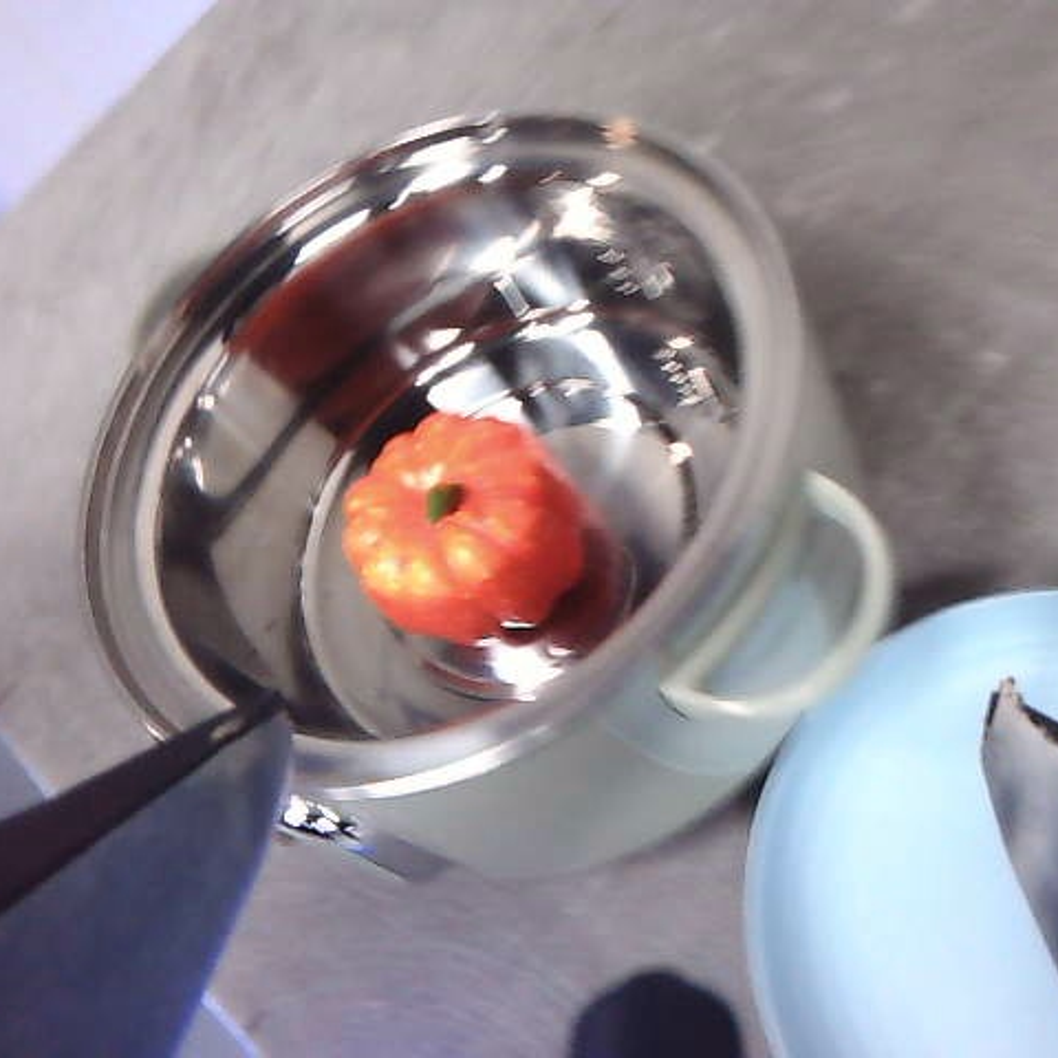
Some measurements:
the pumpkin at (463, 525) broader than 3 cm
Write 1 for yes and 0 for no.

1

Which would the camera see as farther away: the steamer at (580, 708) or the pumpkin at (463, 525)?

It would be the pumpkin.

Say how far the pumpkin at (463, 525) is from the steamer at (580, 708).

Roughly 9.8 cm in a straight line.

